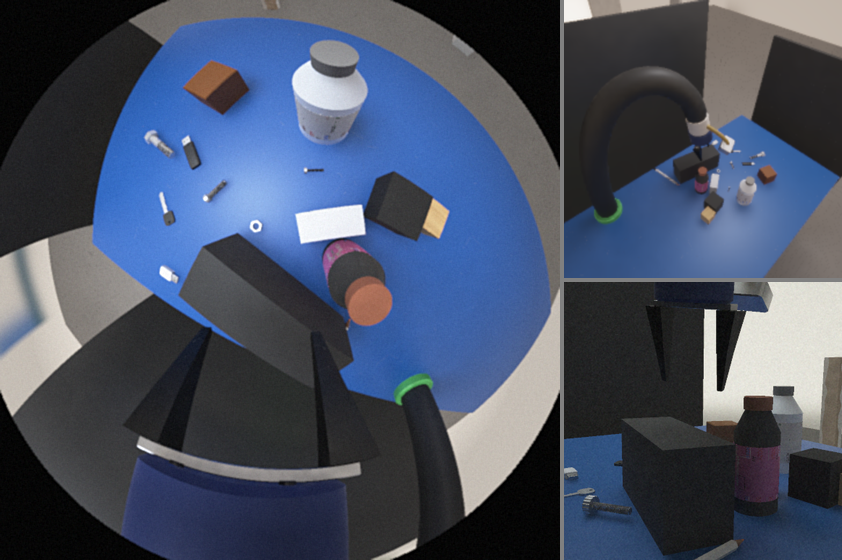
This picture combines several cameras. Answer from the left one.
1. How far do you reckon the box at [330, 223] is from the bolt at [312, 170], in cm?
8cm
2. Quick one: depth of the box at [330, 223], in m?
0.16m
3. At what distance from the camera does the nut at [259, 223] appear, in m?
0.21m
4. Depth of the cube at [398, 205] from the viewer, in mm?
139mm
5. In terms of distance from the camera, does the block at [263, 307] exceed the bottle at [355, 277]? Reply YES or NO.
YES
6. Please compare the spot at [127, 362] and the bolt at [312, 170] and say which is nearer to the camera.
the bolt at [312, 170]
